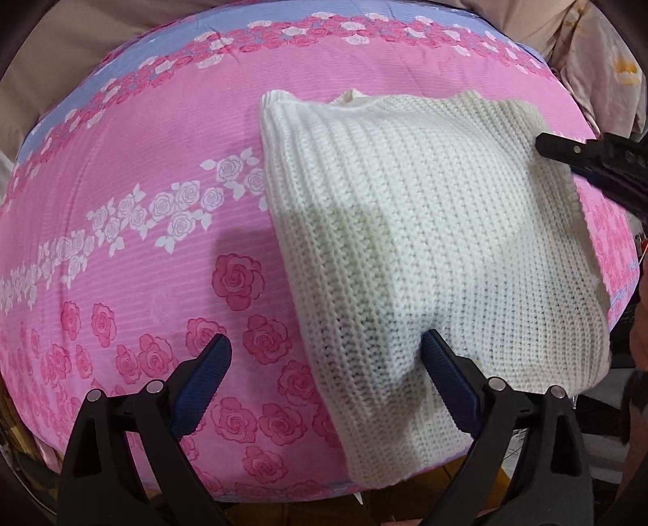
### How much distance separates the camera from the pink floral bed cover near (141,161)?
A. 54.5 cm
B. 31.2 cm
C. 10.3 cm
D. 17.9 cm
D. 17.9 cm

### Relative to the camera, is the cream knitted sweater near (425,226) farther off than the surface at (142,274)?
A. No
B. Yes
A. No

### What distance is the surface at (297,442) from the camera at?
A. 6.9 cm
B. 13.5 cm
B. 13.5 cm

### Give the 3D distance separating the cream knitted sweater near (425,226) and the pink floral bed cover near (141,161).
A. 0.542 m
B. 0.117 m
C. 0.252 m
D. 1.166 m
C. 0.252 m

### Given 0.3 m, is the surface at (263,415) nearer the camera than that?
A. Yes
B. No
A. Yes

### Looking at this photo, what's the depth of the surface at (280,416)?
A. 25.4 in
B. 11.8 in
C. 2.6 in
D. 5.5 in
D. 5.5 in

